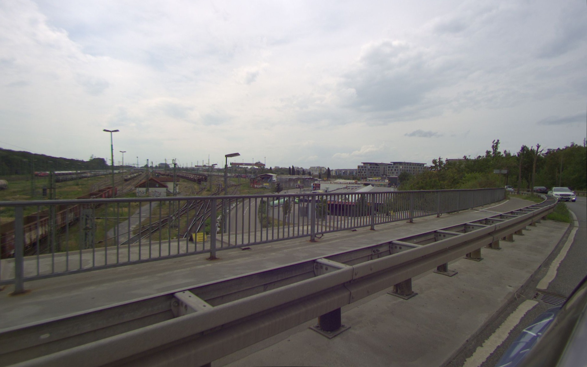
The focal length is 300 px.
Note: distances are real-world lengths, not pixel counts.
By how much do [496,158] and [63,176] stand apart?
75160 millimetres

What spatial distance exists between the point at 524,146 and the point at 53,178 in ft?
284

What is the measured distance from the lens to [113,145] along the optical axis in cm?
2458

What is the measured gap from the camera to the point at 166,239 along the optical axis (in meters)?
41.2

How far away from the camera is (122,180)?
193 feet

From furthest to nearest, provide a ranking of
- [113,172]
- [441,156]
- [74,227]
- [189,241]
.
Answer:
[441,156], [189,241], [113,172], [74,227]

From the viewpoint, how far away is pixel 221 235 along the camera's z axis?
1718 inches

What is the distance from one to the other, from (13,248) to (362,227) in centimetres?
3806

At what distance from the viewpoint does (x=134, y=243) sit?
39759 mm

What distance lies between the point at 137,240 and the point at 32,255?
10.7 metres

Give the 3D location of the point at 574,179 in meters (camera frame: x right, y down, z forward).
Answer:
(64.70, -0.01, 69.04)

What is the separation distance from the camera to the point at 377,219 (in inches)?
390

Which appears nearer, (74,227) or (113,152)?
(74,227)

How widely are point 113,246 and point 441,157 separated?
5819cm

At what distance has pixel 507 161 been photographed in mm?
48865

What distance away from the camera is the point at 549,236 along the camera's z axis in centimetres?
797

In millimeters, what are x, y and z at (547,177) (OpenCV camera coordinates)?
(65967, -682, 77582)

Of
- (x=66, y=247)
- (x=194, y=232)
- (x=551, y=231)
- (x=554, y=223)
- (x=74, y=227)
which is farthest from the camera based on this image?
(x=194, y=232)

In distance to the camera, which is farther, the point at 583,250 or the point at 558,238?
the point at 558,238

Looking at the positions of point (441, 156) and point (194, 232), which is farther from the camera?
point (441, 156)

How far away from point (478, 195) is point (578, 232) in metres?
6.07

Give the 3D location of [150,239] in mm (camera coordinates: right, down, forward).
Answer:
(-18948, 7873, 41441)

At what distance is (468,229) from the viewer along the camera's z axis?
5.59m
